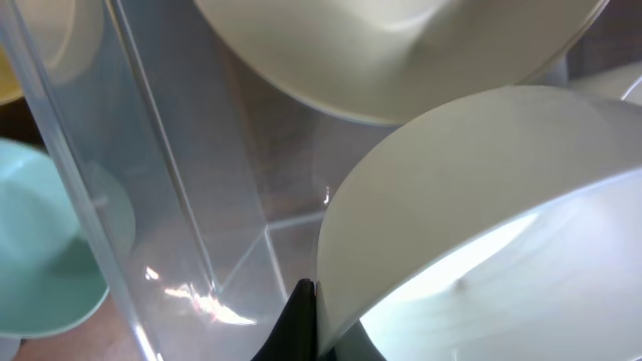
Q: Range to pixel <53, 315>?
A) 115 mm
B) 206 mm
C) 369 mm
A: B)
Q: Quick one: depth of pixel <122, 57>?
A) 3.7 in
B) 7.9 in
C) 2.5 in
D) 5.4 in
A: B)
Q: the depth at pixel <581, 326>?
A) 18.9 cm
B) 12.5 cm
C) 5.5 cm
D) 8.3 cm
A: B)
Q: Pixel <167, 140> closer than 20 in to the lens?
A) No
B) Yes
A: B)
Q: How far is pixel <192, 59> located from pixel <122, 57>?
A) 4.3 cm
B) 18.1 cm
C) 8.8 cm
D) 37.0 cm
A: A)
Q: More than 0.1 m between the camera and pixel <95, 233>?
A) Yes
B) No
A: A)
